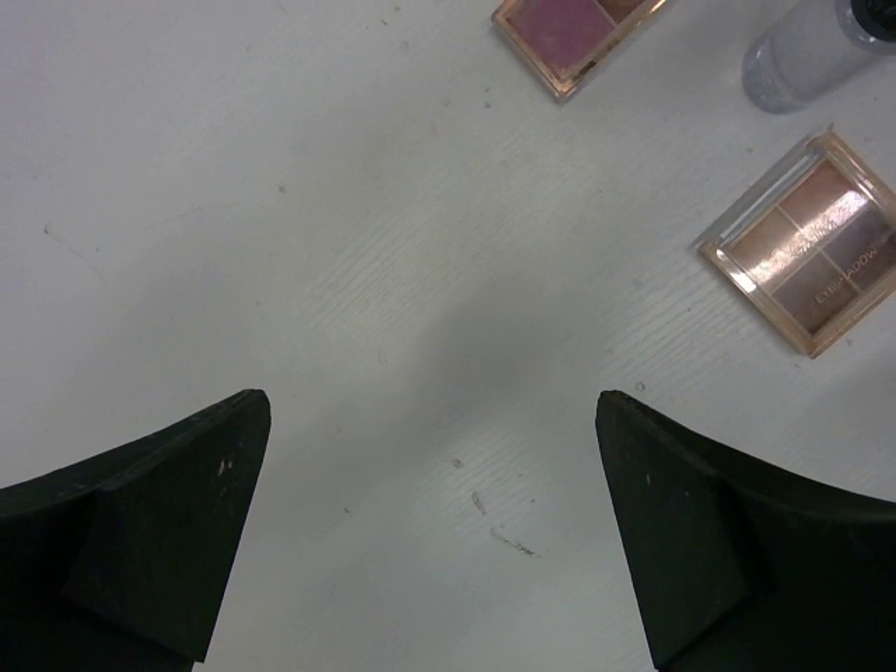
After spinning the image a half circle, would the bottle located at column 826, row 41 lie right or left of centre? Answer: left
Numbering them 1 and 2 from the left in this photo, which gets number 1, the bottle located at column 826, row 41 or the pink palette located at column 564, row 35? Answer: the pink palette
